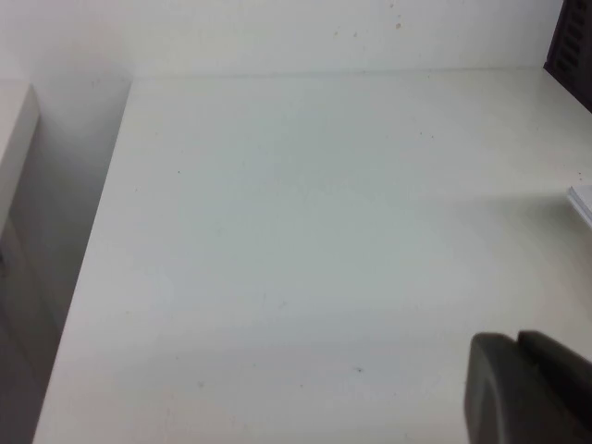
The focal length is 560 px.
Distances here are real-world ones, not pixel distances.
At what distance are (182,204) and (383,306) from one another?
6.79 inches

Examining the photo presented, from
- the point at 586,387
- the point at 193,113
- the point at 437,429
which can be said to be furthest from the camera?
the point at 193,113

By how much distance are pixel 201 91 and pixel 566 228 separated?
360 millimetres

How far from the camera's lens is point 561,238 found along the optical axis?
1.279 ft

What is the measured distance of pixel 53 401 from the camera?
293mm

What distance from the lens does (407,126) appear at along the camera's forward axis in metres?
0.518

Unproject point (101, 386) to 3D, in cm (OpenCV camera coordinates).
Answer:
(-10.2, 8.4, 30.1)

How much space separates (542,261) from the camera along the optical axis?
366mm

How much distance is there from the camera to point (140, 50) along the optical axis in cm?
56.4

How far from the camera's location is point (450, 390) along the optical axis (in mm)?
301

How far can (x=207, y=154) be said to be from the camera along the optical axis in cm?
47.8

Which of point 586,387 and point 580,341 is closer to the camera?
point 586,387

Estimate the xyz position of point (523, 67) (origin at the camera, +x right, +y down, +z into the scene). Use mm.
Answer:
(249, -177, 611)

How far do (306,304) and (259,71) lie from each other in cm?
32.4

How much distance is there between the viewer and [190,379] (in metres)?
0.306

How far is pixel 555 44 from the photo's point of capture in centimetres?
58.0

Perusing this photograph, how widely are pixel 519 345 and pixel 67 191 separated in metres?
0.645

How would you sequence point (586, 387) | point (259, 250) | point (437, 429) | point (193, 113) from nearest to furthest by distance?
point (586, 387), point (437, 429), point (259, 250), point (193, 113)

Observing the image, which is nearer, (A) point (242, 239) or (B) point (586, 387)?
(B) point (586, 387)

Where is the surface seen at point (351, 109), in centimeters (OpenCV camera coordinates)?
(5.6, -11.7, 54.0)

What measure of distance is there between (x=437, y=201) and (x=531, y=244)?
0.077 metres

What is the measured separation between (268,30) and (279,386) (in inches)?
15.13

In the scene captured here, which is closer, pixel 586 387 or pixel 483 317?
pixel 586 387
